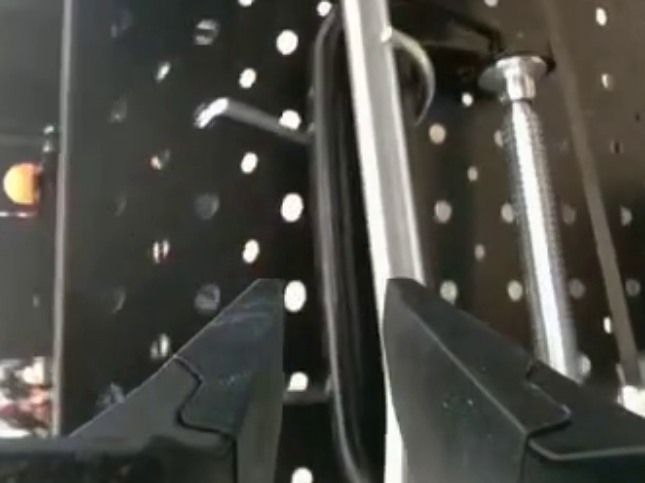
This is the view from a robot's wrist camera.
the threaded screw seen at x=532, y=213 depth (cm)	18.5
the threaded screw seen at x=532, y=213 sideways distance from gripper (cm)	6.2 right
